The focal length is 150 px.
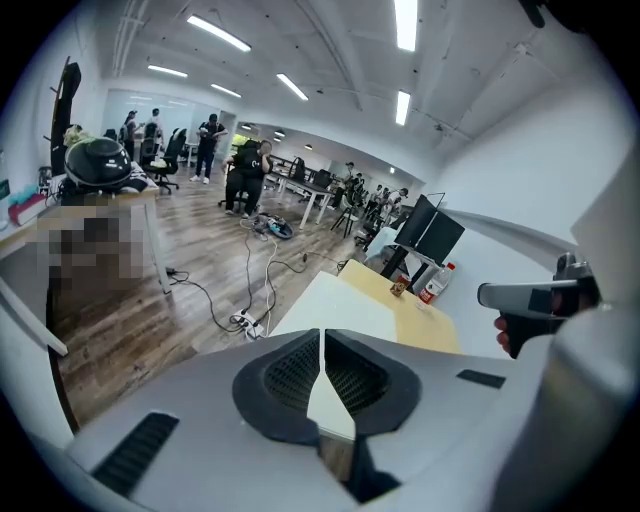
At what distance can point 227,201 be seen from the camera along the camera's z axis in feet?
6.663

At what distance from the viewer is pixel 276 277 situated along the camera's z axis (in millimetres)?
1427

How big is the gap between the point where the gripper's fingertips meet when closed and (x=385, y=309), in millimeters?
339

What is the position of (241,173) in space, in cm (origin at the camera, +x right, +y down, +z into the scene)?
(-118.4, -120.6, 194.4)

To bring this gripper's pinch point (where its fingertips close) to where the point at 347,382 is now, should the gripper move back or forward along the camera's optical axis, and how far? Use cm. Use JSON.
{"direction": "back", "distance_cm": 3.1}

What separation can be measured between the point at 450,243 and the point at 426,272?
105.1 centimetres

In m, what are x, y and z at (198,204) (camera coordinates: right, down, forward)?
(-1.966, -0.801, 1.973)

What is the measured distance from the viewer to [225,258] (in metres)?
1.346

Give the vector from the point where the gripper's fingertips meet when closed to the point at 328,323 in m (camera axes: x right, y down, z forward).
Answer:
(0.007, 0.084, 0.174)

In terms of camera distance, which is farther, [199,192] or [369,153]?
[369,153]

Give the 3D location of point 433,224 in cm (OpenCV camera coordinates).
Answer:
(113.1, -30.0, 130.3)

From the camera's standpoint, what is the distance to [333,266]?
201.0 centimetres

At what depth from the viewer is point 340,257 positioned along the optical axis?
230.7cm

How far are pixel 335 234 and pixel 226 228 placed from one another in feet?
6.668

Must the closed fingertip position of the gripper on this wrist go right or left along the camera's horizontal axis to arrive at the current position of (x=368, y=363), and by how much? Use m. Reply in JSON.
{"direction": "right", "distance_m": 0.019}

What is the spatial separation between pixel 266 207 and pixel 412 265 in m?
3.196

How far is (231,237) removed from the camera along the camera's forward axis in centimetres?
165.6

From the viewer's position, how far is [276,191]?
4365 mm

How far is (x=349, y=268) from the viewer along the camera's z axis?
0.639 meters

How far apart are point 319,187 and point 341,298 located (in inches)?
111.67

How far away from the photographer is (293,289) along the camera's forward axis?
1.386m

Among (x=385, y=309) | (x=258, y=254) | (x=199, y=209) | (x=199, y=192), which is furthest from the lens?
(x=199, y=192)

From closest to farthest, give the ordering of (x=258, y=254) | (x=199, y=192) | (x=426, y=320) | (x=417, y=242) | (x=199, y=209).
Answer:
(x=426, y=320)
(x=417, y=242)
(x=258, y=254)
(x=199, y=209)
(x=199, y=192)

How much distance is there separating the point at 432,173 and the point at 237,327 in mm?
5122

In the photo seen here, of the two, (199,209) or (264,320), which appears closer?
(264,320)

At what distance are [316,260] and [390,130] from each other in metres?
4.350

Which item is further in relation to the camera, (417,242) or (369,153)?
(369,153)
